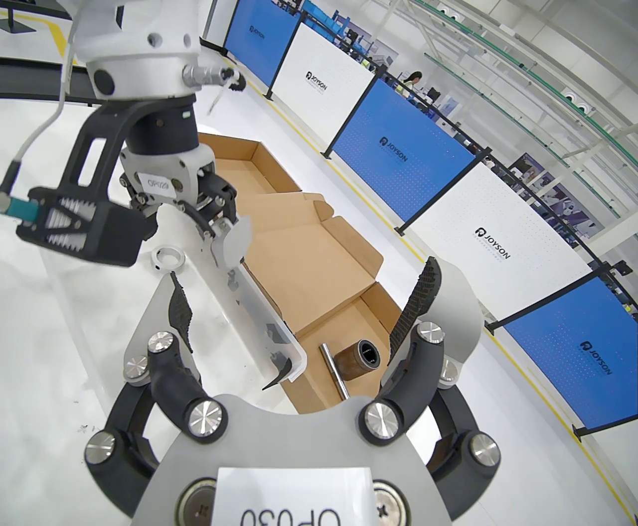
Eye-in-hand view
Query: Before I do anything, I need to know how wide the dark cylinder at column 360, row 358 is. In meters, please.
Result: 0.047 m
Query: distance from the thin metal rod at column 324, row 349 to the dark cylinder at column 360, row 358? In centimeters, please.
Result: 7.1 cm
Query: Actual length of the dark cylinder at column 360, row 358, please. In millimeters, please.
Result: 76 mm
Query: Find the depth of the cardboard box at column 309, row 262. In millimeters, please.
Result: 493 mm
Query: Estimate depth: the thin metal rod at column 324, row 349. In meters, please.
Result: 0.431 m
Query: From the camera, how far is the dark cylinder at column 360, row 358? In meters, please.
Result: 0.384 m
